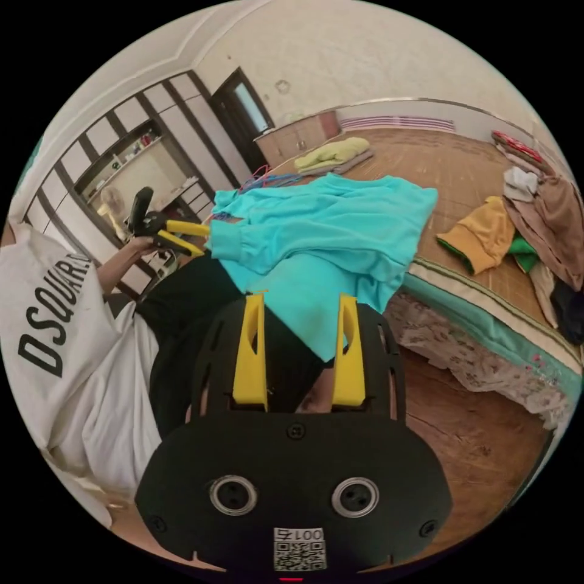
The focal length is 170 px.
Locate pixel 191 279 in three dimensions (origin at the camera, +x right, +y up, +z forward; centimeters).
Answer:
(-21.2, 3.6, 32.0)

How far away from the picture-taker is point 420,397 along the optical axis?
1.545ft

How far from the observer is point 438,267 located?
7.98 inches

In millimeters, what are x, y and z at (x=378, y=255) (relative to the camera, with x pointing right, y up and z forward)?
(115, 57, 213)

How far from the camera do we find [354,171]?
1.685ft

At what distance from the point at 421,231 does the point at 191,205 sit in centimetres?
313.3

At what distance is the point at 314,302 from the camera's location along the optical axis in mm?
208

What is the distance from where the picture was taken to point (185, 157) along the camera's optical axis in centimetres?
186.9

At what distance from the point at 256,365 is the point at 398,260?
224 mm

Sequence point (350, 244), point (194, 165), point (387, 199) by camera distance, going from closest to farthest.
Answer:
point (350, 244), point (387, 199), point (194, 165)

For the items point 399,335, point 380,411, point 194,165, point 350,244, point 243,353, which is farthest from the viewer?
point 194,165

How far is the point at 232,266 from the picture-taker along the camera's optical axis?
1.157 feet

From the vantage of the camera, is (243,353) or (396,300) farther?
(396,300)

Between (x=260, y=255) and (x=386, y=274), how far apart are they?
0.789 feet

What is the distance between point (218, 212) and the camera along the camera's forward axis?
2.171ft

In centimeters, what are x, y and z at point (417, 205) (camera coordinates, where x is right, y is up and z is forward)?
(23.9, 17.5, 25.1)

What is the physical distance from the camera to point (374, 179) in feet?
1.416

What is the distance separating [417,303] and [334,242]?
17.5 centimetres

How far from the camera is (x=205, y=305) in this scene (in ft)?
0.991

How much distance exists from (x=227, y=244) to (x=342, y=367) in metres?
0.332

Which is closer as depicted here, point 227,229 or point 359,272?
point 359,272

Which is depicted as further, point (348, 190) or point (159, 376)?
point (348, 190)

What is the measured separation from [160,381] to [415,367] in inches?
30.08
